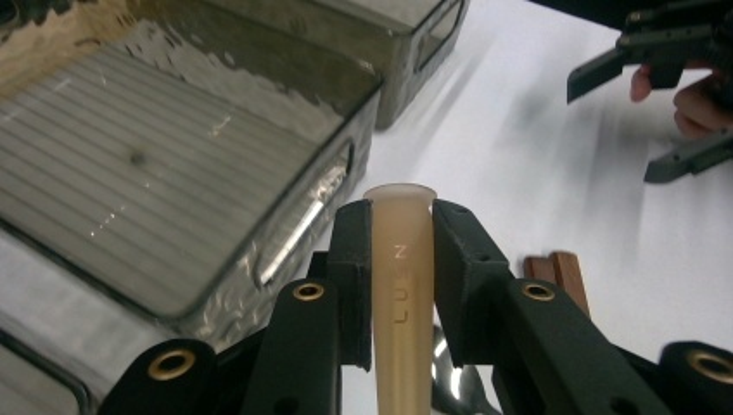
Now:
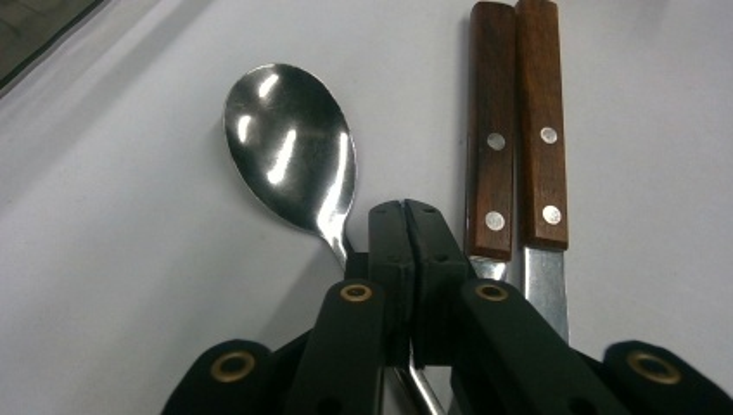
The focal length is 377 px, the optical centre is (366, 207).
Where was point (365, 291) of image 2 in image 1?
on the gripper
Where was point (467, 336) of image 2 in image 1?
on the gripper
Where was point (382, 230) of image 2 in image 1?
on the gripper
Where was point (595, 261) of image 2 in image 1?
out of view
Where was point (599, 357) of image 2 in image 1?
on the gripper
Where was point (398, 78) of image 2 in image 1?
hidden
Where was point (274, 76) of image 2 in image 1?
hidden
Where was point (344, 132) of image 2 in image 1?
hidden
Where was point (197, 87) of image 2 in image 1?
hidden
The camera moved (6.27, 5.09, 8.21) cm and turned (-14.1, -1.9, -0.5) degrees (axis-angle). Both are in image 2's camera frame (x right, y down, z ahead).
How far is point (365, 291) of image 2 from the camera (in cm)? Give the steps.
Match in image 1: it moves with the camera, so can't triangulate
Depth by eye: about 7.0 cm
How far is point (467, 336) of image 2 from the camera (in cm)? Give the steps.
Match in image 1: it moves with the camera, so can't triangulate
Depth by eye: about 6.5 cm
